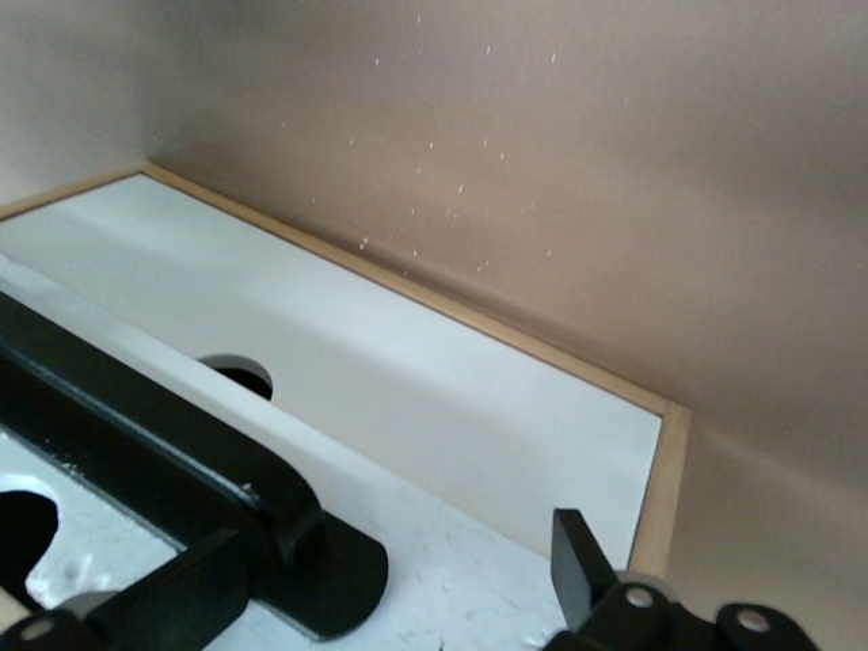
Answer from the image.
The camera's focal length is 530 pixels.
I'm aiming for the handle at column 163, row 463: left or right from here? I'm going with left.
